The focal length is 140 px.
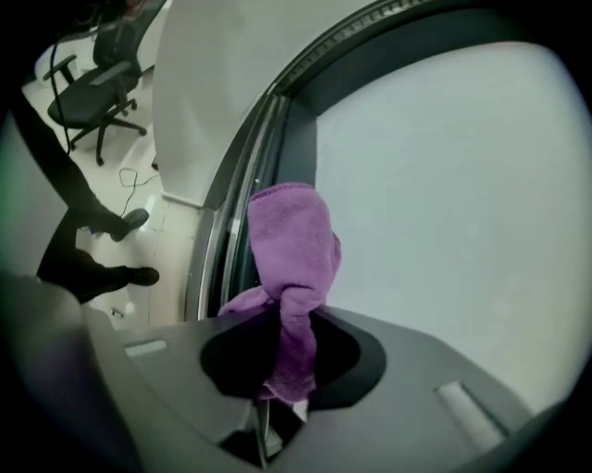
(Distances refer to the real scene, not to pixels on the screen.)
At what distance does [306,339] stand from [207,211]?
794mm

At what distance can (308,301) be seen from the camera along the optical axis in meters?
0.084

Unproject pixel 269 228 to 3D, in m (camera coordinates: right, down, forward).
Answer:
(-0.018, -0.004, 0.090)

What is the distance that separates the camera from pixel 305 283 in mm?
85

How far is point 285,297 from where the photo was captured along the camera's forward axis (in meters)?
0.085

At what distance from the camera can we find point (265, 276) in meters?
0.088

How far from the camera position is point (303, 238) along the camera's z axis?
0.289ft

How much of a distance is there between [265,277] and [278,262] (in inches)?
0.55

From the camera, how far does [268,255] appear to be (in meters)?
0.089

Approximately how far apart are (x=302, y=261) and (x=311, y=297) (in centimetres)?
2.4

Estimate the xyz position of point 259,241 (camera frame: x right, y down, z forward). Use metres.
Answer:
(-0.025, 0.005, 0.092)

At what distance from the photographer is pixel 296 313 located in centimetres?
8.2

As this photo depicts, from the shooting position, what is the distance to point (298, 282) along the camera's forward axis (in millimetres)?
85

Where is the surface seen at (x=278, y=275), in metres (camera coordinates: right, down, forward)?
(-0.011, 0.026, 0.086)

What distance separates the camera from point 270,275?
0.087 metres
